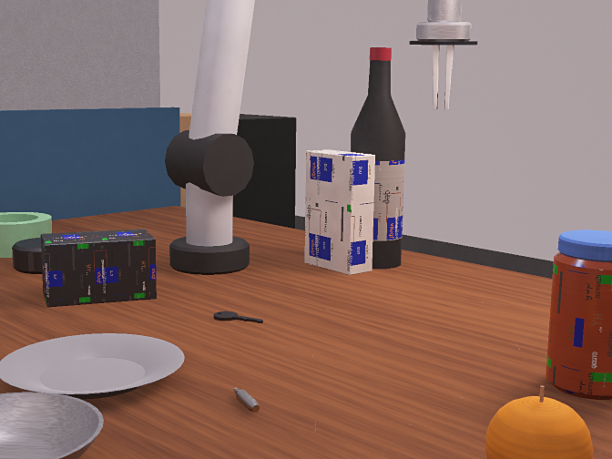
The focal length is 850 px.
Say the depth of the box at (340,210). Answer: The box at (340,210) lies at roughly 1134 mm from the camera.
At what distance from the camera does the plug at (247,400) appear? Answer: The camera sees the plug at (247,400) at a depth of 672 mm.
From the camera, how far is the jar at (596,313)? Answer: The range from the camera to the jar at (596,313) is 688 mm.
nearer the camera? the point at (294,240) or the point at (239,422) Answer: Checking the point at (294,240) against the point at (239,422), the one with less depth is the point at (239,422).
